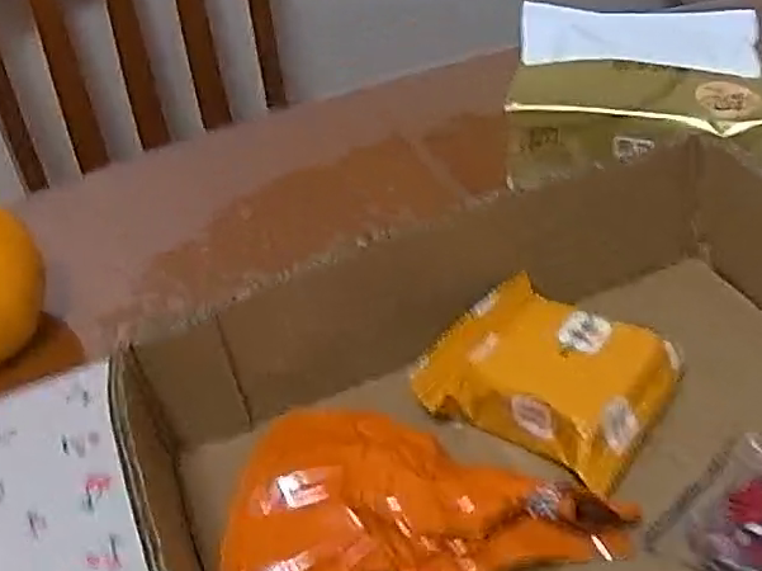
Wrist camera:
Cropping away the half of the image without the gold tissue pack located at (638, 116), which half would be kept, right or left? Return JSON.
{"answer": "right"}
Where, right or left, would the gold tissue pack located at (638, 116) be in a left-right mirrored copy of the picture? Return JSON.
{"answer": "left"}
